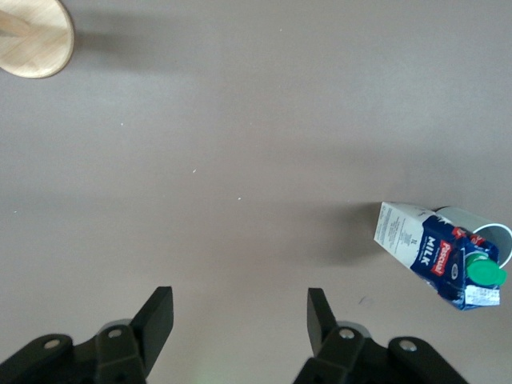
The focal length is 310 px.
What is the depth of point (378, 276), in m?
0.567
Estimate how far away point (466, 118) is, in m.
0.502
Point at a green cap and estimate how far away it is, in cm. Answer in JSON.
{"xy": [482, 270], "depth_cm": 34.4}
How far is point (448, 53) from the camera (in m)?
0.475
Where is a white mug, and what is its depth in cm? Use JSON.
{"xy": [498, 234], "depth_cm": 47.0}
